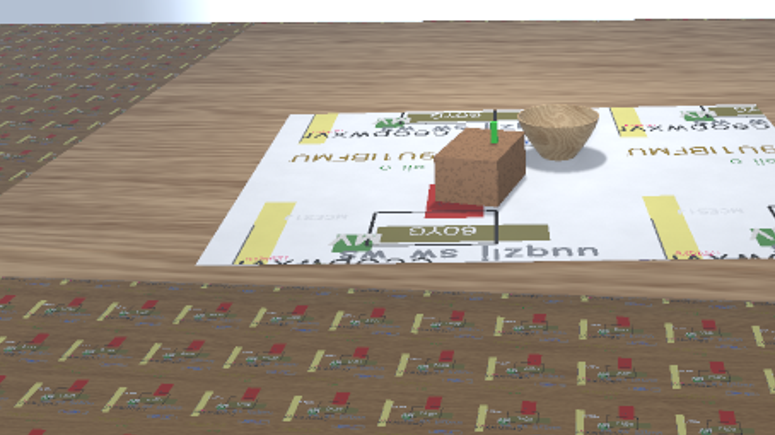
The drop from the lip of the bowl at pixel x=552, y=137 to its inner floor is 36mm.
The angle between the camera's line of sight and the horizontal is 22°.
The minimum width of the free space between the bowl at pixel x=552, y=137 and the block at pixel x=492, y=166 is 25mm.
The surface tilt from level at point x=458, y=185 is 90°.
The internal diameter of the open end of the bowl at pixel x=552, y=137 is 82mm.
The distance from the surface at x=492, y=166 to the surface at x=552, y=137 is 124mm.
